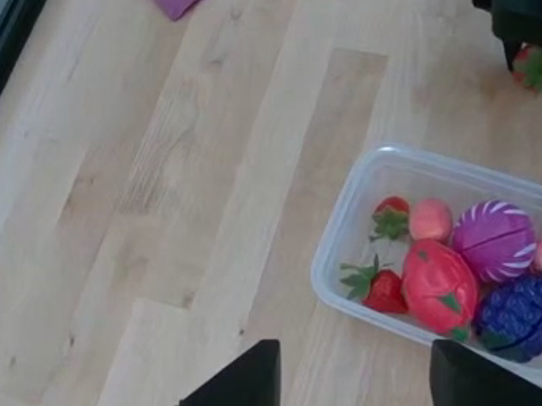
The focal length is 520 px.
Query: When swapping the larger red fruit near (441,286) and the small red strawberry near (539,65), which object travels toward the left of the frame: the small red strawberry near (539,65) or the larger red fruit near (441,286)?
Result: the small red strawberry
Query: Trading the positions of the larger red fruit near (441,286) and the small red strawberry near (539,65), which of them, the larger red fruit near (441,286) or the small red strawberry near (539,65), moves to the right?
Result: the larger red fruit
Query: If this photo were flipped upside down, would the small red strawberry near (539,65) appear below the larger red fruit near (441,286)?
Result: yes
